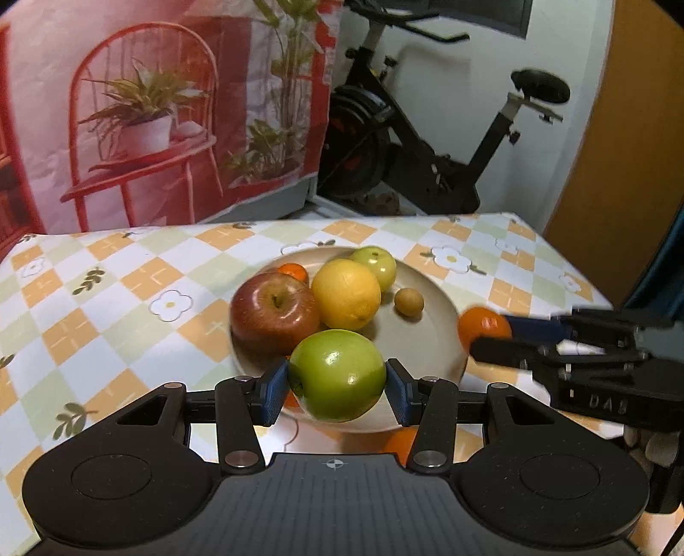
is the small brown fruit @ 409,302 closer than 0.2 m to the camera no
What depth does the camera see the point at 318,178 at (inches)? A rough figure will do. 54 in
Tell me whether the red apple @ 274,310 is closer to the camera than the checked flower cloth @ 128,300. yes
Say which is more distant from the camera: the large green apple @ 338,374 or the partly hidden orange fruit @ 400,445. the partly hidden orange fruit
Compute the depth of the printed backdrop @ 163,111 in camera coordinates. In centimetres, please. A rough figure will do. 60 cm
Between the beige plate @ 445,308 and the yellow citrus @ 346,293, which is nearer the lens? the yellow citrus
